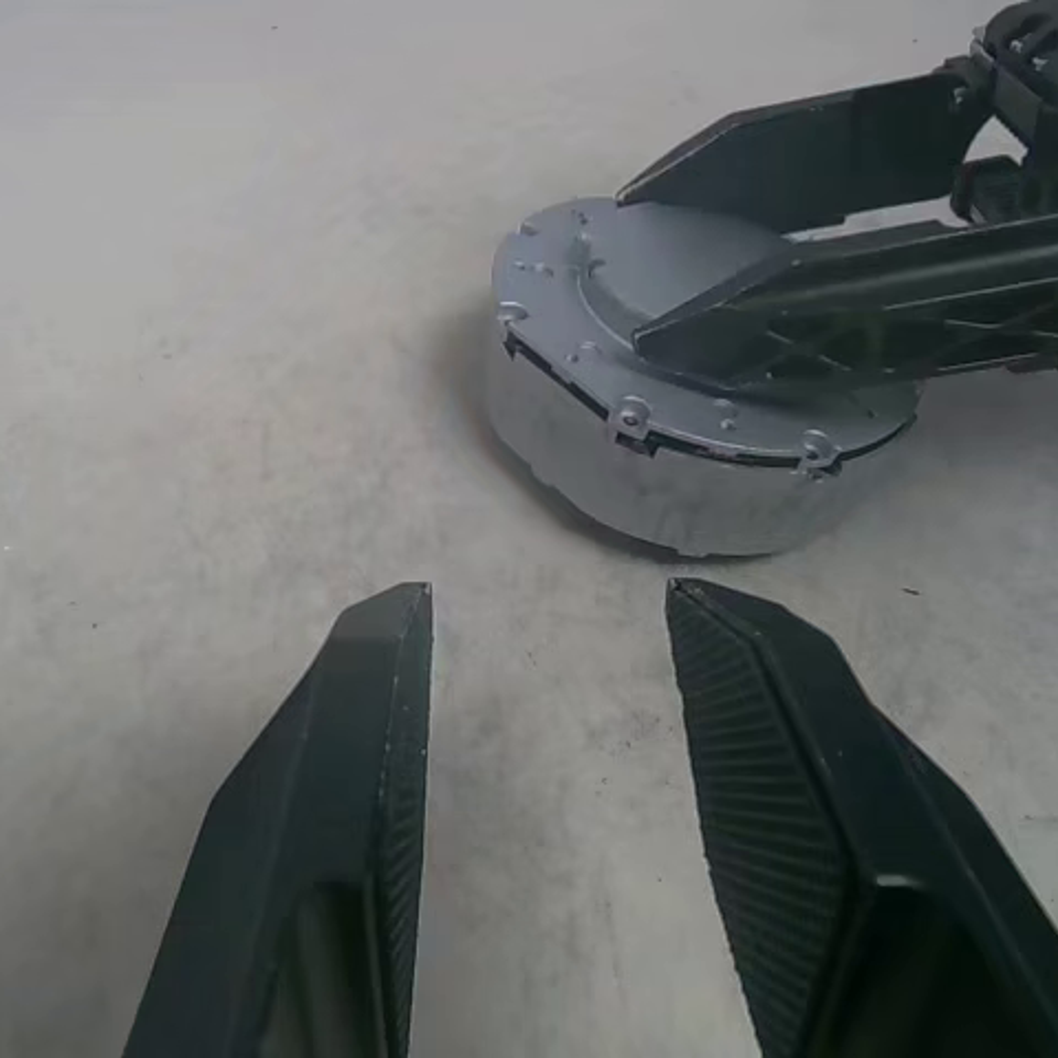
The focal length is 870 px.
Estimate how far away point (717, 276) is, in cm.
16.4
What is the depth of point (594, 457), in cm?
15.3
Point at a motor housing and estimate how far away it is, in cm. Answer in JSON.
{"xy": [686, 441], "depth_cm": 14.2}
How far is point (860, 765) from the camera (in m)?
0.066
